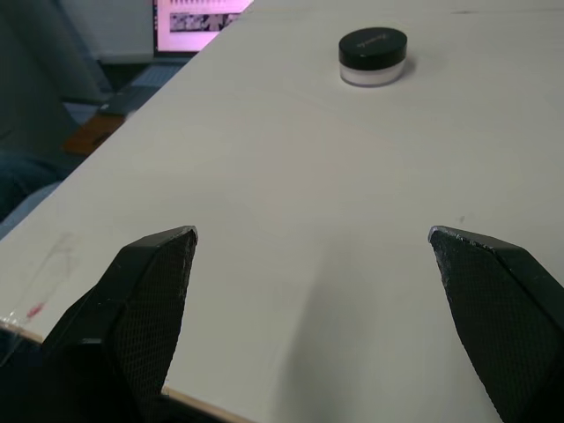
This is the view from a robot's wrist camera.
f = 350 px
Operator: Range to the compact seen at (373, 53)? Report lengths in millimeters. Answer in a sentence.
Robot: Seen from the camera, the compact seen at (373, 53) lies at a depth of 263 mm.
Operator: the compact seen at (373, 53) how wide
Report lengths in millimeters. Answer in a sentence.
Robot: The estimated width of the compact seen at (373, 53) is 51 mm.
